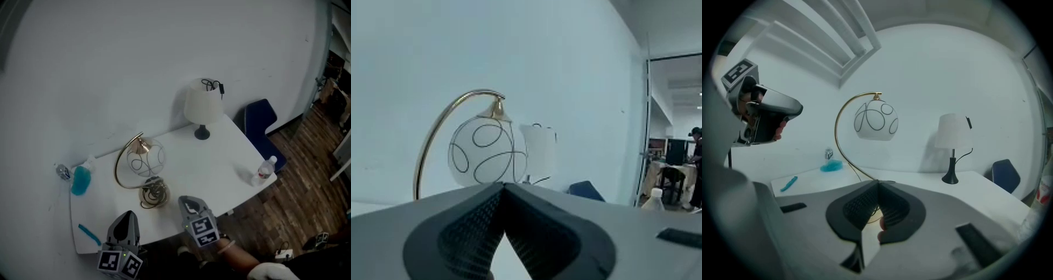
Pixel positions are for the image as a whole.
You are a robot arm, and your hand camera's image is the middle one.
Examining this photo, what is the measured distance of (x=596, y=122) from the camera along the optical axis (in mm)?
1305

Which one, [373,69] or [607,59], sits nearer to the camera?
[373,69]

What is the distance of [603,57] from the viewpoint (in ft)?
4.296

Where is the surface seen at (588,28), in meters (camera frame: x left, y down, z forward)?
(-0.491, -0.806, 1.118)

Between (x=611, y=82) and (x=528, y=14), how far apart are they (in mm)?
1038

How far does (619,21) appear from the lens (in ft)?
5.191

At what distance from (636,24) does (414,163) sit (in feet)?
10.569

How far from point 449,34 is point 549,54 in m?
0.549

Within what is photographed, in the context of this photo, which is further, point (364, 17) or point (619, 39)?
point (619, 39)

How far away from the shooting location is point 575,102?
108.3 cm

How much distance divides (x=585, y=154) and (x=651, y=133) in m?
1.780

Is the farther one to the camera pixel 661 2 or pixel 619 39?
pixel 661 2

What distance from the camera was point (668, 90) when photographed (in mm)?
2807

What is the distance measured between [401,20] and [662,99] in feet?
13.510

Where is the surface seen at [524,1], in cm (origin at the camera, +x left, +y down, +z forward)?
(-0.3, -68.1, 70.0)

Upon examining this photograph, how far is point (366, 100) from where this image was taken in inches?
15.72

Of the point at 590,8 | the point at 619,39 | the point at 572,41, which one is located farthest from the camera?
the point at 619,39

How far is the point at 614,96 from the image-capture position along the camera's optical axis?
1499mm

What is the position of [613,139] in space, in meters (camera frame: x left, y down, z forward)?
(-0.780, 0.019, 1.565)

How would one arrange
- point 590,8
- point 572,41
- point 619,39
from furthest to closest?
point 619,39
point 590,8
point 572,41

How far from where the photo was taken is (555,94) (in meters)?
0.944

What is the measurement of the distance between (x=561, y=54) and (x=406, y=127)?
2.876 ft

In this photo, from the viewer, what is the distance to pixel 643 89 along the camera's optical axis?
7.383ft
